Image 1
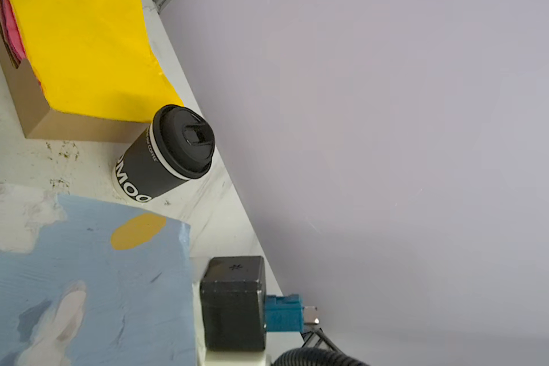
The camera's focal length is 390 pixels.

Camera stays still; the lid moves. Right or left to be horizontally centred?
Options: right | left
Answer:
right
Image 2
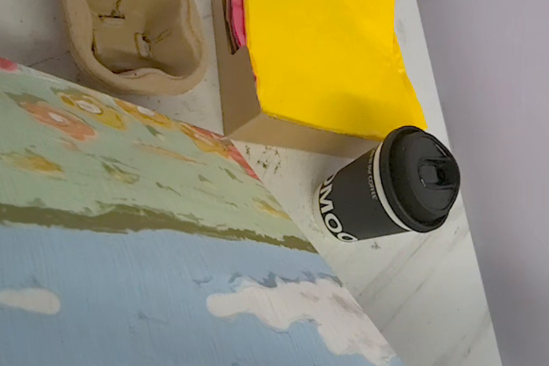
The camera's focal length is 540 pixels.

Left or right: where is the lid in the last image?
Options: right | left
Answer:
right
